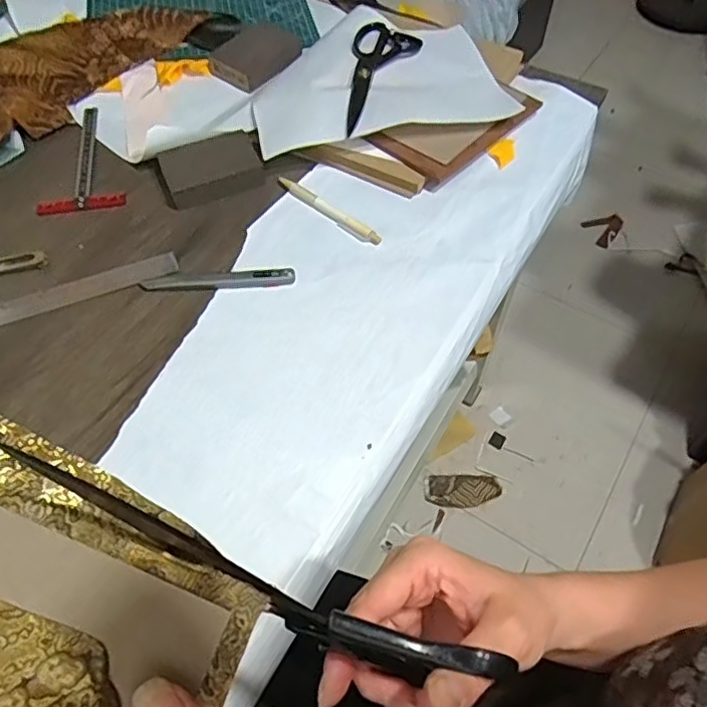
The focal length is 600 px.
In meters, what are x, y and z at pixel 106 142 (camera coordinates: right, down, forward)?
(-0.280, -0.240, 0.685)

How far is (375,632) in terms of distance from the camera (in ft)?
0.84

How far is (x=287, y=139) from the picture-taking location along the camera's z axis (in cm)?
63.8

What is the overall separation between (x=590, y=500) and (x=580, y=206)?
2.594ft

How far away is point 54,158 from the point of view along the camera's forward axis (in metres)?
0.67

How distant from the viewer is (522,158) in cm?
66.1

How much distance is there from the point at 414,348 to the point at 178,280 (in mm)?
231

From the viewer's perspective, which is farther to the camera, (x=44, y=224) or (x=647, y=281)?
(x=647, y=281)

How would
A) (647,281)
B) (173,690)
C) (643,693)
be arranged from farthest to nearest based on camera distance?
1. (647,281)
2. (643,693)
3. (173,690)

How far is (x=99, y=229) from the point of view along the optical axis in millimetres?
612

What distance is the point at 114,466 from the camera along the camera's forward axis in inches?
17.96

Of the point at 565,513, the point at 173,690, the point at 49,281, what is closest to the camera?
the point at 173,690

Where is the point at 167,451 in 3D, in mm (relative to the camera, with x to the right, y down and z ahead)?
(-145, 76, 469)

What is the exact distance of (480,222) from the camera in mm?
612

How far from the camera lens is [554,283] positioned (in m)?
1.49

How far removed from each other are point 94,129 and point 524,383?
0.98 m

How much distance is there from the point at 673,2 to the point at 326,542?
2.53 meters

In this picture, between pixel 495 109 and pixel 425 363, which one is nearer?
pixel 425 363

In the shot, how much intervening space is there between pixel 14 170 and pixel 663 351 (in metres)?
1.37

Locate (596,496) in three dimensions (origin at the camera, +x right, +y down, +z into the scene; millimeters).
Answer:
(482, 284, 1200)

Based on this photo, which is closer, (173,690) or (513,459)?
(173,690)

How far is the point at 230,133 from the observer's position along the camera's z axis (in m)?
0.66

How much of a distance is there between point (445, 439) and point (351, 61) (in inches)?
30.56
